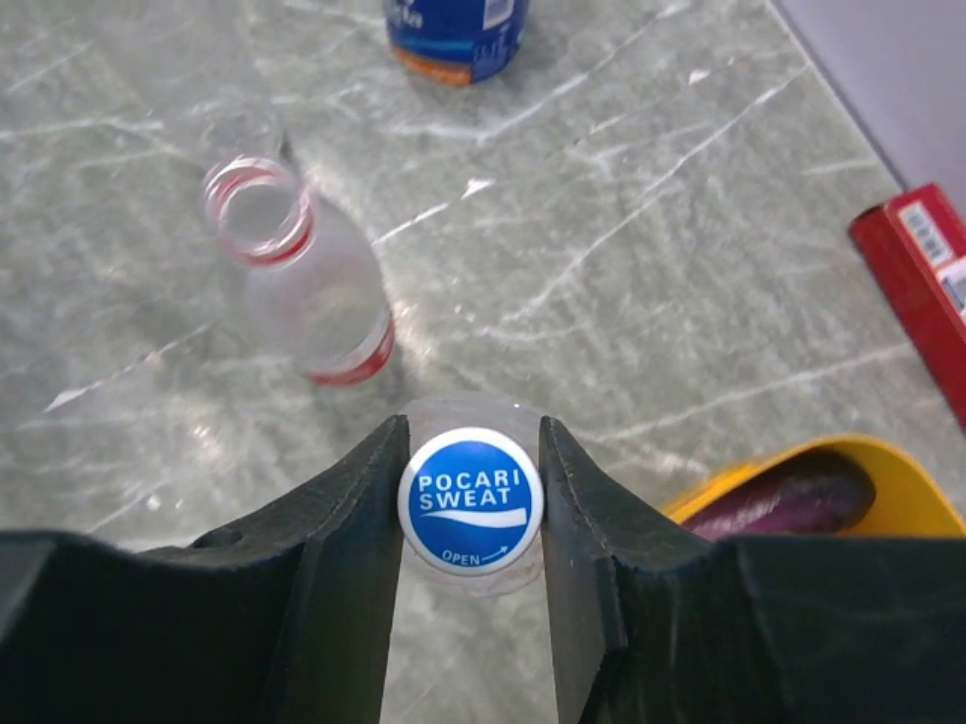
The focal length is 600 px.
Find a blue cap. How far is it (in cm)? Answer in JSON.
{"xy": [471, 489], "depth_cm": 11.7}
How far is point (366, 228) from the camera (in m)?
0.407
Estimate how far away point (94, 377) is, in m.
0.373
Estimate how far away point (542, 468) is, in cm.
12.4
